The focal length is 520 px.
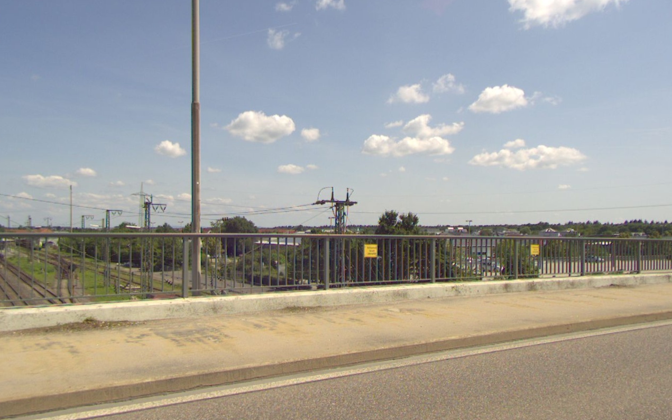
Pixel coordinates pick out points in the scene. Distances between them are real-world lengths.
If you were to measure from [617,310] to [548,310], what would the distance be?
1.31 meters

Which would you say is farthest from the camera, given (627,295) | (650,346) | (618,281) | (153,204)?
(153,204)

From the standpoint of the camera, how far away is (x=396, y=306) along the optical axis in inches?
328

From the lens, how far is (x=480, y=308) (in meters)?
8.49

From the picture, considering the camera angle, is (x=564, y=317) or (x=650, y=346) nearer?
(x=650, y=346)

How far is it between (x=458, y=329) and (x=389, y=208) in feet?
184

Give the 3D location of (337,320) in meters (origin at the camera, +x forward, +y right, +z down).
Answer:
(7.12, 0.00, 1.45)

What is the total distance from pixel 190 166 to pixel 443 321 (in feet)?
13.9

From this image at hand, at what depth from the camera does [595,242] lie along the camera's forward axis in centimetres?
1379

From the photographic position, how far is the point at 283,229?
825 centimetres

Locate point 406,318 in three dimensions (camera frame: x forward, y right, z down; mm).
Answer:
(7366, 955, 1454)

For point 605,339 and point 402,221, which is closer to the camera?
point 605,339

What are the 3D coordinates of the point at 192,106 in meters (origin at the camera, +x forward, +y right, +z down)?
(7.74, -2.19, -1.51)

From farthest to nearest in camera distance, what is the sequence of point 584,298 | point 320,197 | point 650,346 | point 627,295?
point 320,197, point 627,295, point 584,298, point 650,346

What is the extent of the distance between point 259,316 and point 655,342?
17.1 feet

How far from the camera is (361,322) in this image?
23.4ft

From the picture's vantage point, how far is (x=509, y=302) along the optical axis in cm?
934

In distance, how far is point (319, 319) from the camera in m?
7.16

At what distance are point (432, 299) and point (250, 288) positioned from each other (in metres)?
3.27

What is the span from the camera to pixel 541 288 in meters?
11.6

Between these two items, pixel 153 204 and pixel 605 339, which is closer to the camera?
pixel 605 339

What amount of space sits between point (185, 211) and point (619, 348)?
19.7 feet

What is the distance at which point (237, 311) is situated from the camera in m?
7.62
